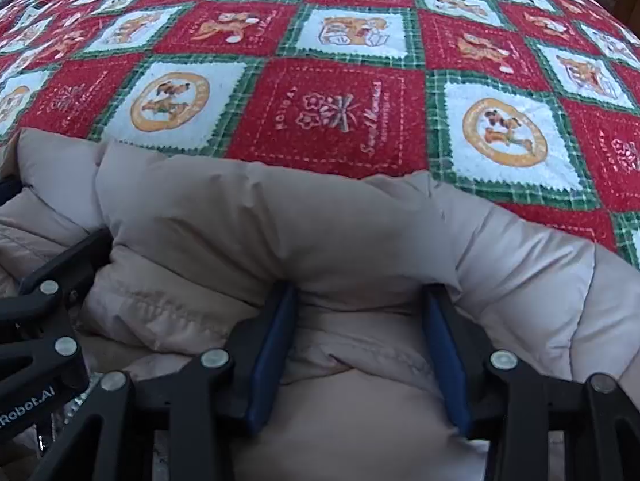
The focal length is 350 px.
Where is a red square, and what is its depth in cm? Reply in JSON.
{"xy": [312, 114], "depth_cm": 17.4}
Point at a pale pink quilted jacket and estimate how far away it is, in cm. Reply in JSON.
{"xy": [357, 468], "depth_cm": 8.1}
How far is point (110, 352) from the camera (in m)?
0.10
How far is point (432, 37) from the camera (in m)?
0.23
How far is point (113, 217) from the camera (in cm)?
11.3
